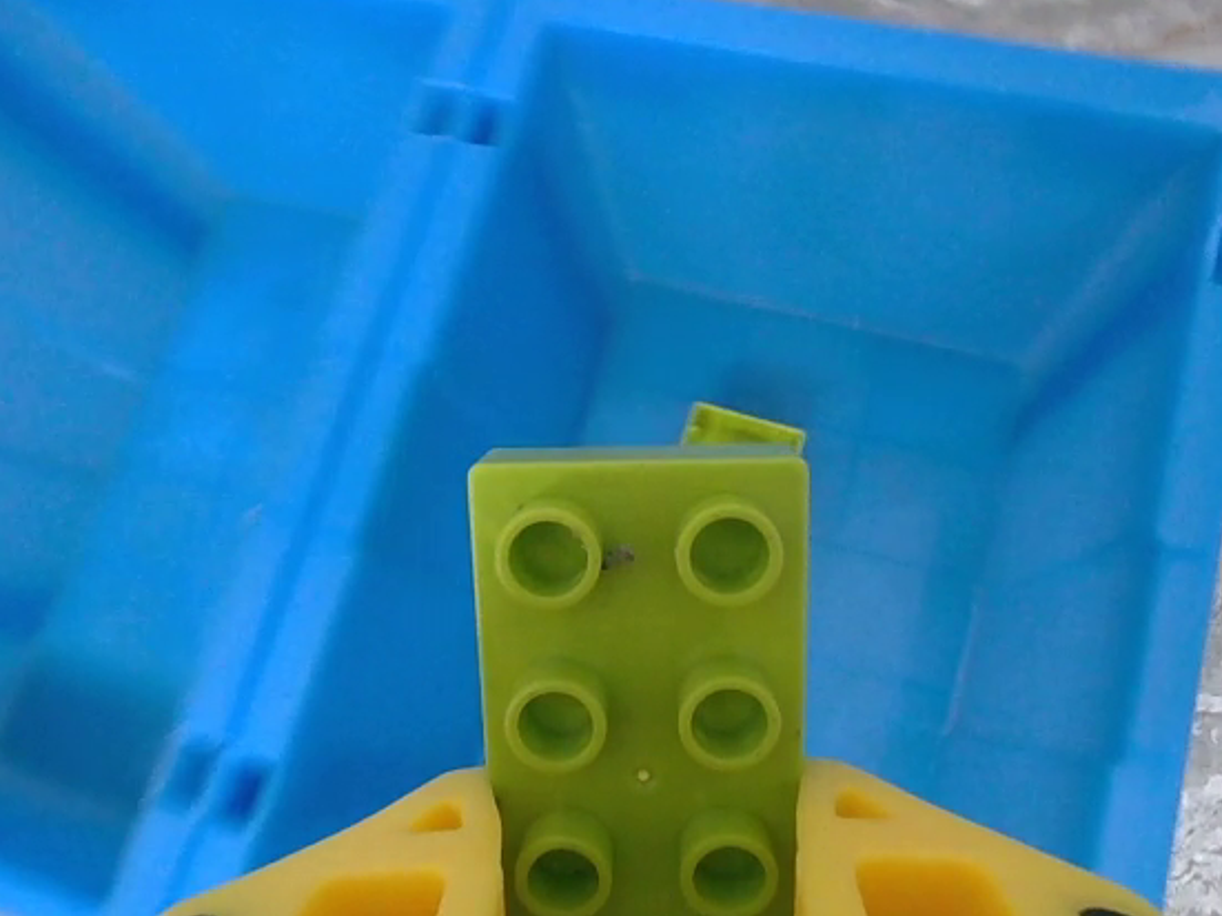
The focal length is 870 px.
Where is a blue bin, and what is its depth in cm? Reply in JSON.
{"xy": [291, 233], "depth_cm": 30.1}
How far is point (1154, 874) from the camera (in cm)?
12.8
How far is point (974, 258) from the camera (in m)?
0.211
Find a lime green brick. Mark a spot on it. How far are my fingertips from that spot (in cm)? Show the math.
Where the fingertips would meet: pixel (647, 819), depth ≈ 9.3 cm
Lime green brick: pixel (642, 573), depth ≈ 8.0 cm
Forward = object depth - fingertip depth = 8.0 - 9.3 = -1.3 cm
Right of the fingertips ≈ -0.1 cm
Down from the fingertips ≈ -2.8 cm
Straight-line distance = √(forward² + right² + down²) = √((-1.3)² + (-0.1)² + (-2.8)²) = 3.1 cm
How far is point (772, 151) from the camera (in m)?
0.194
